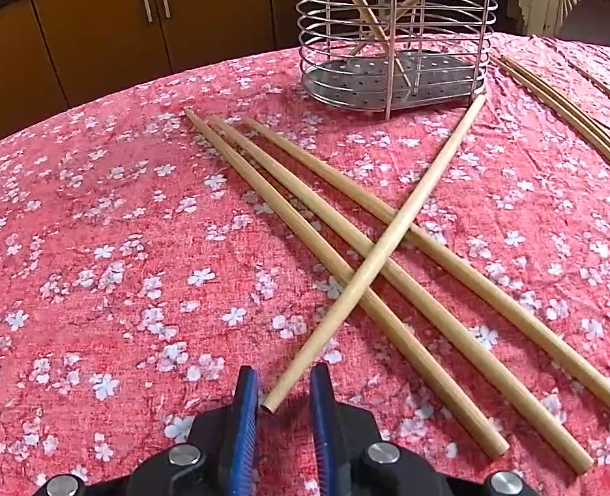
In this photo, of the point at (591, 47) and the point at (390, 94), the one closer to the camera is the point at (390, 94).
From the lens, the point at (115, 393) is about twelve centimetres away.
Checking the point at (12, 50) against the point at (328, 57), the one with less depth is the point at (328, 57).
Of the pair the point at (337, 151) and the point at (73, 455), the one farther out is the point at (337, 151).
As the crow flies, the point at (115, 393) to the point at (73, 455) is three centimetres.
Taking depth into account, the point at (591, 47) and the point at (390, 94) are fifty centimetres apart.
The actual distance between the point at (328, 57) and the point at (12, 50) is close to one hundred twenty-one centimetres.
